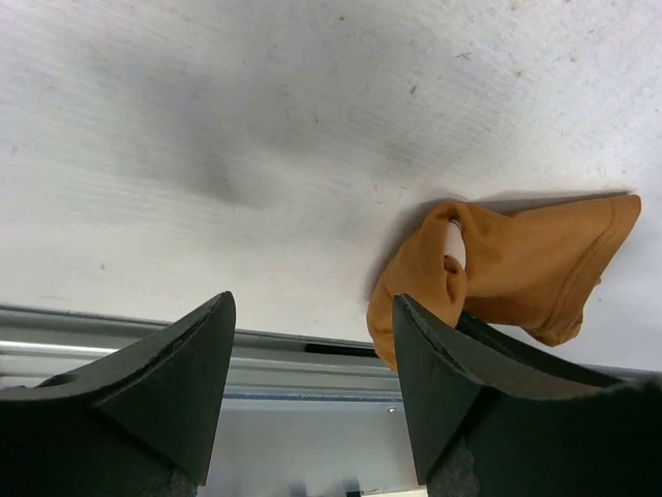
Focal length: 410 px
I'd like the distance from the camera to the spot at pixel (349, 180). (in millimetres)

About 173 millimetres.

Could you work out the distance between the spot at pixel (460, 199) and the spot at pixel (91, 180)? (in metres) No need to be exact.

About 0.16 metres.

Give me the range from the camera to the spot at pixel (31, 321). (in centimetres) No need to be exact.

About 21 centimetres.

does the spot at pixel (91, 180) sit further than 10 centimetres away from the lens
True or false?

True.

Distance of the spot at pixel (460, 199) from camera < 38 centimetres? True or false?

True.

